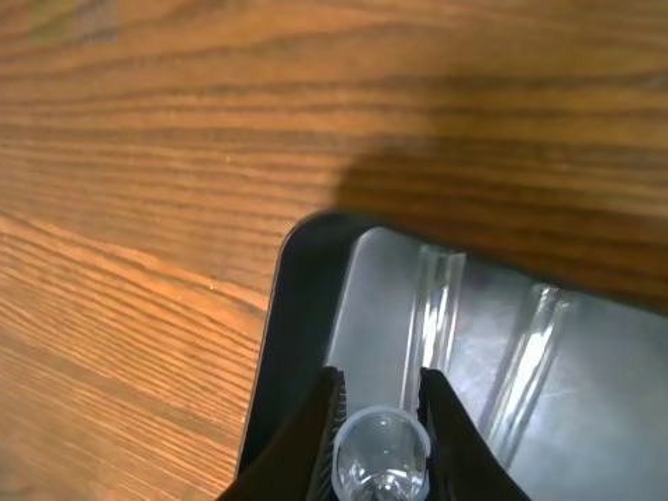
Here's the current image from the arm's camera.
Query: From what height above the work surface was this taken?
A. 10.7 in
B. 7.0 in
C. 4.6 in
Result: B. 7.0 in
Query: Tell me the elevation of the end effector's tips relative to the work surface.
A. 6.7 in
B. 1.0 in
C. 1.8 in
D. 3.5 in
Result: D. 3.5 in
